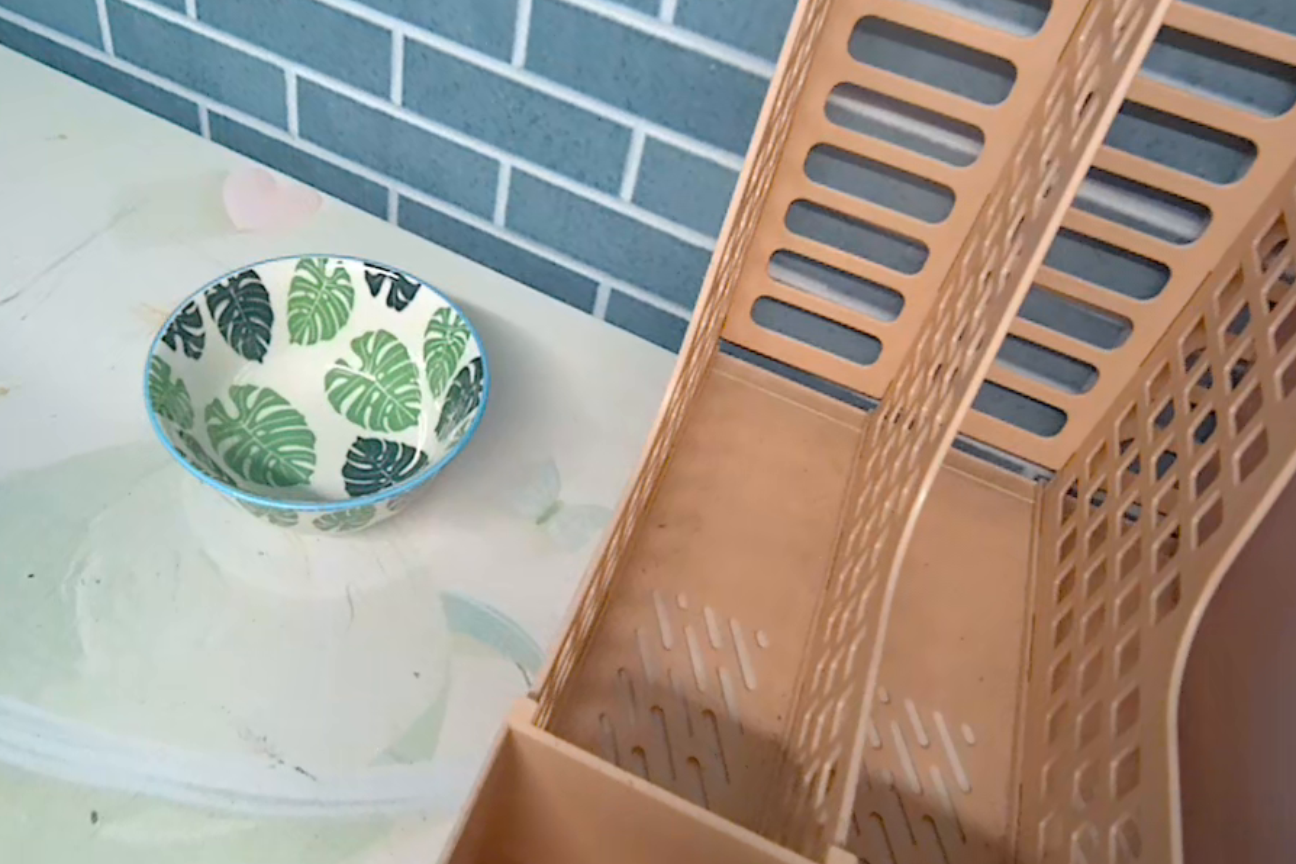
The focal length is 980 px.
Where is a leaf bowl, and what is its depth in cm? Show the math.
Pixel: (321, 364)
Edge pixels: (211, 488), (419, 280)
Apparent size = √((419 − 211)² + (488 − 280)²) = 294 px
Real size ≈ 11.5 cm
Distance from the camera = focal length × real size ÷ apparent size = 980 × 11.5 ÷ 294 = 38.3 cm
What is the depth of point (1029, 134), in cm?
34.6
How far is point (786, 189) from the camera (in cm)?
40.8
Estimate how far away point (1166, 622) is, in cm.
29.9
